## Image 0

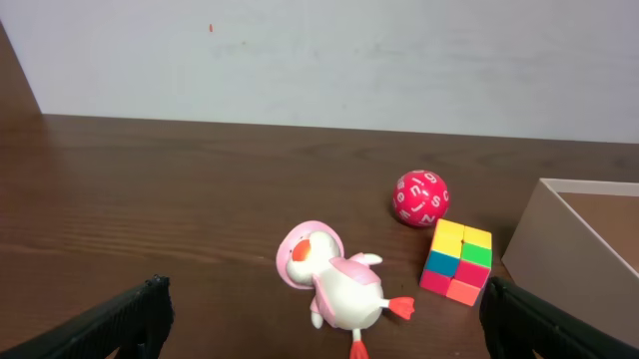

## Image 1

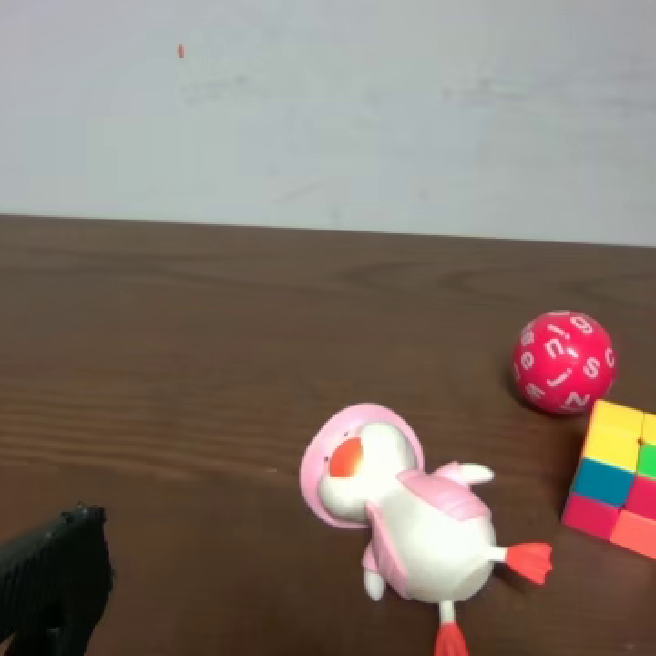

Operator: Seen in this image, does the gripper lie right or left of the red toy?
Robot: Left
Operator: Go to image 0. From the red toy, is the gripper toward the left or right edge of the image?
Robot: Left
